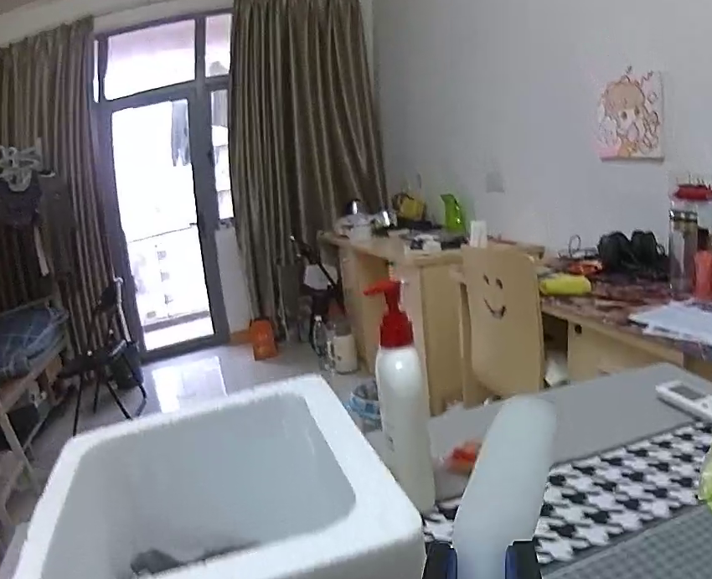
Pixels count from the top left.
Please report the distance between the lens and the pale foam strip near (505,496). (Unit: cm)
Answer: 13.0 cm
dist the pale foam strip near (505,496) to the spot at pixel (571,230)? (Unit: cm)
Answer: 192.7 cm
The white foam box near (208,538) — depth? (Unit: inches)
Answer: 11.9 in
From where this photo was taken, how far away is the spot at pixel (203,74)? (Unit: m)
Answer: 3.678 m
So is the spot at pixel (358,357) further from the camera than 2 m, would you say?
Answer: yes
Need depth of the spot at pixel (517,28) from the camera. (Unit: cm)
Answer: 204.2 cm
